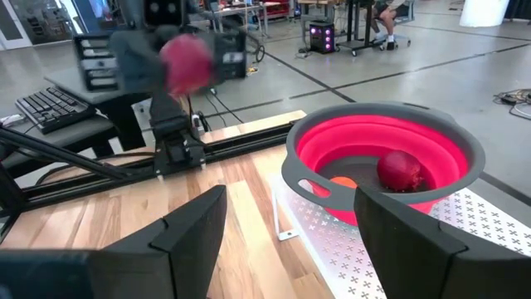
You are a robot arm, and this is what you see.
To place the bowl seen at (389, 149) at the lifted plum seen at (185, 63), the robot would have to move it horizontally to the left in the image.
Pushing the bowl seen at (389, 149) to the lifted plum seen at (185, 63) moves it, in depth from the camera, closer
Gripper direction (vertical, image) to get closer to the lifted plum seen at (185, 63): up.
